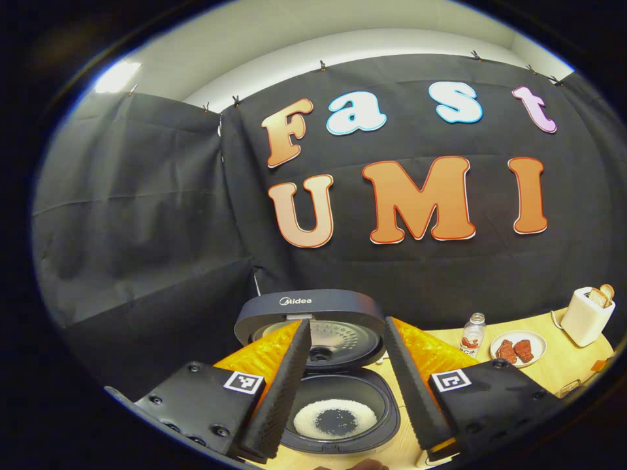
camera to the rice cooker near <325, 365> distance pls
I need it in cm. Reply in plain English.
Seen from the camera, the rice cooker near <325, 365> lies at a depth of 33.3 cm.
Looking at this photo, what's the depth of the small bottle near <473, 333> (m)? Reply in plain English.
In this image, the depth of the small bottle near <473, 333> is roughly 0.346 m.
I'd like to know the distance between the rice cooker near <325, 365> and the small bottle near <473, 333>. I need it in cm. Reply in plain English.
The straight-line distance between the rice cooker near <325, 365> and the small bottle near <473, 333> is 36.9 cm.
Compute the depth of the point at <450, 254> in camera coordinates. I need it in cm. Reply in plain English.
Along the camera's viewing axis, the point at <450, 254> is 56.1 cm out.
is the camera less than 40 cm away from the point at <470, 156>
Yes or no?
no
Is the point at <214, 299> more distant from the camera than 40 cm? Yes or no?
yes
